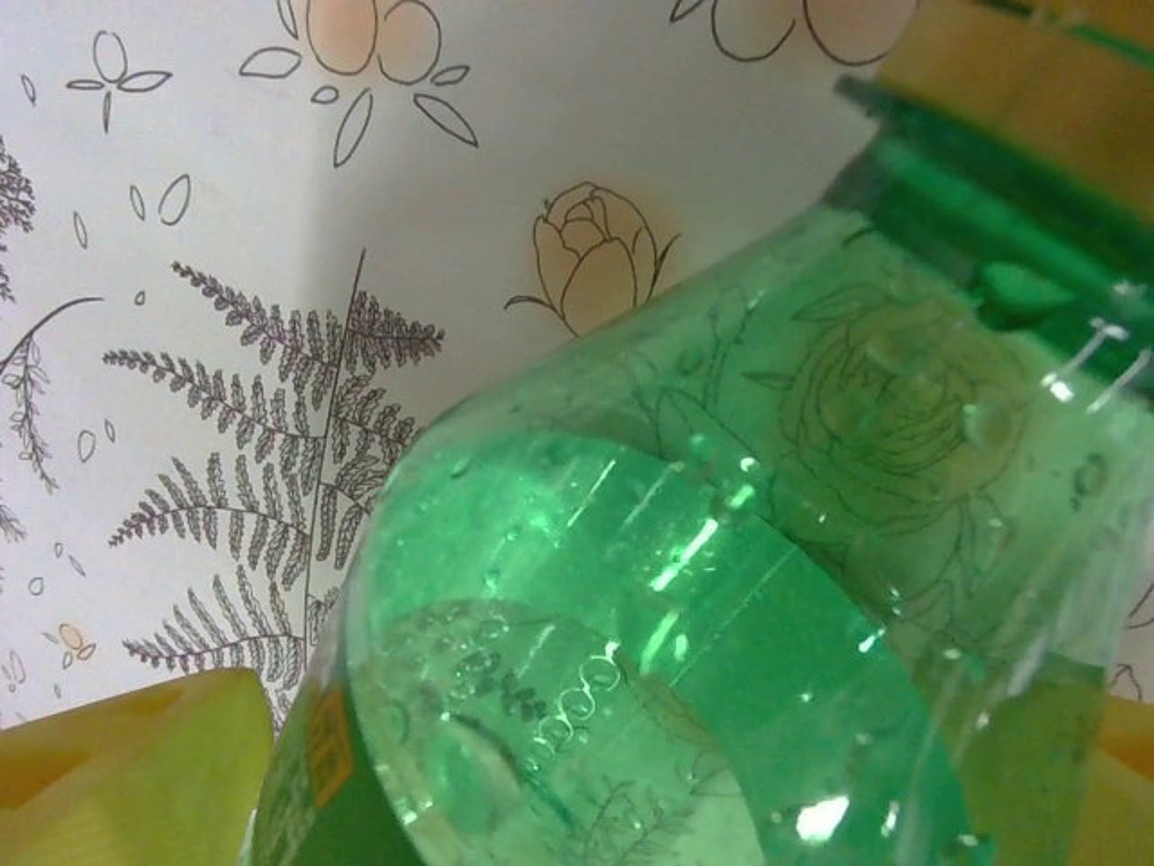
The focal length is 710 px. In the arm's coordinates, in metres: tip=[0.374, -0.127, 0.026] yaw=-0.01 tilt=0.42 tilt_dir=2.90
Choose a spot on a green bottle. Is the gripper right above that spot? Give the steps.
Green bottle: pixel (722, 632)
Going straight down, the gripper lands at: (591, 700)
Error right in the image ≈ 0.017 m
Error up in the image ≈ 0.016 m
Image right, in the arm's axes = (cos(yaw), sin(yaw)) = (cos(-0.01), sin(-0.01)) = (1.000, -0.010)
Image up, in the arm's axes = (-sin(yaw), cos(yaw)) = (0.010, 1.000)
Move = error right × image right + error up × image up = 0.017 × (1.000, -0.010) + 0.016 × (0.010, 1.000) = (0.017, 0.016) m
Goal = tip + move = (0.374, -0.127) + (0.017, 0.016) = (0.391, -0.111) m
Length of the move = √(0.017² + 0.016²) = 0.023 m
Lined up (within 0.02 m)? 0.023 ≥ 0.02, so no
